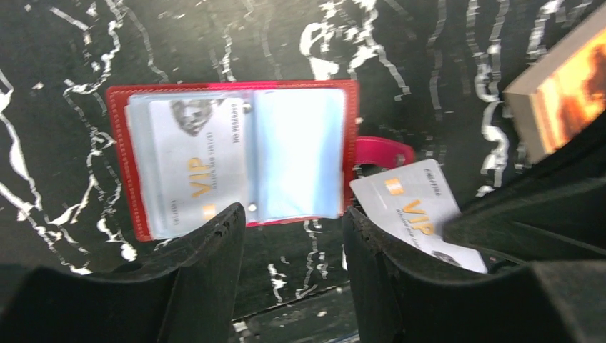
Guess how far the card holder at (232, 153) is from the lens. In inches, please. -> 7.9in
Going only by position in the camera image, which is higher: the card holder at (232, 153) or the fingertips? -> the card holder at (232, 153)
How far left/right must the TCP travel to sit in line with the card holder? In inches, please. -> left: 1.6in
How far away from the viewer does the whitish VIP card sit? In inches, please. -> 7.7in
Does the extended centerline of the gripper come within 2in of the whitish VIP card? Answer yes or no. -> no
